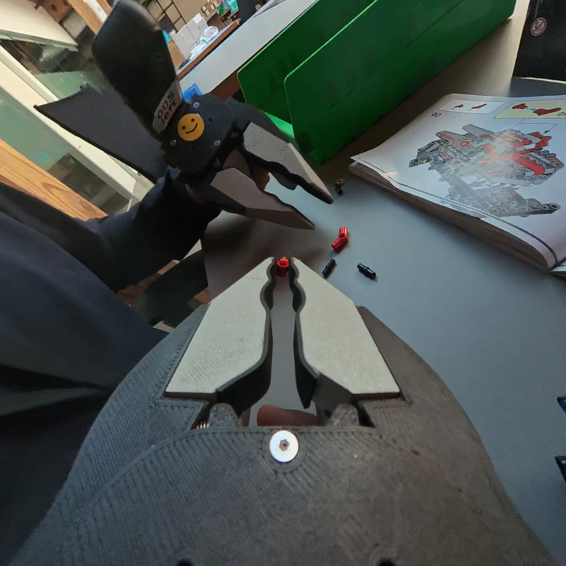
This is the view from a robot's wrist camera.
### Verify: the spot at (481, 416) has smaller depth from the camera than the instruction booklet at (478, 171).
Yes.

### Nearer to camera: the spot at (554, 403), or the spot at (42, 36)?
spot at (554, 403)

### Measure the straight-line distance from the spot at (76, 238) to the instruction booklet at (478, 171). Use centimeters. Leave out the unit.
45.1

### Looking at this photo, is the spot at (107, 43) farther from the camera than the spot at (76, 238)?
No.

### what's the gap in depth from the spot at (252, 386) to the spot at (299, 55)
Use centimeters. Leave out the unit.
30.6

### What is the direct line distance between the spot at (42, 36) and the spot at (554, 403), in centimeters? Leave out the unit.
713.6

